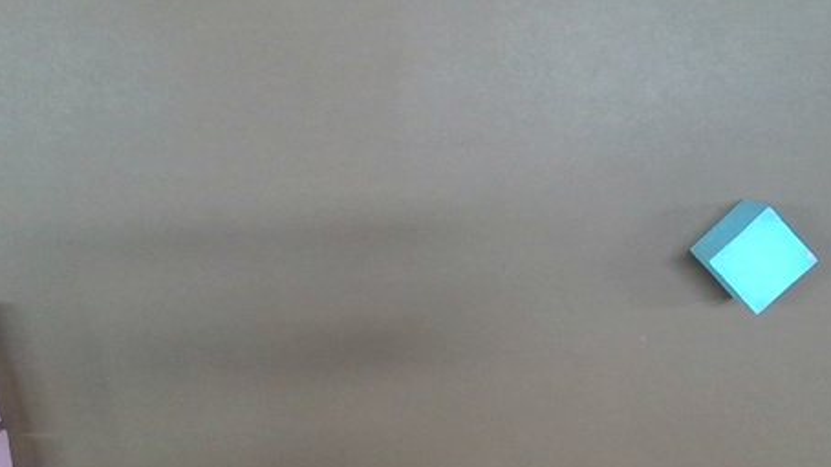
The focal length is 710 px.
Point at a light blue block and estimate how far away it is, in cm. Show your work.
Pixel: (751, 251)
Opposite edges: (723, 220), (785, 288)
Size in pixels = √((785 - 723)² + (288 - 220)²) = 92 px
Physical size ≈ 7.1 cm
Distance from the camera = focal length × physical size / size in pixels = 710 × 7.1 / 92 = 54.8 cm
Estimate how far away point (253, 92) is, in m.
0.582
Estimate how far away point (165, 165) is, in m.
0.598
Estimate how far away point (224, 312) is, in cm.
62.2
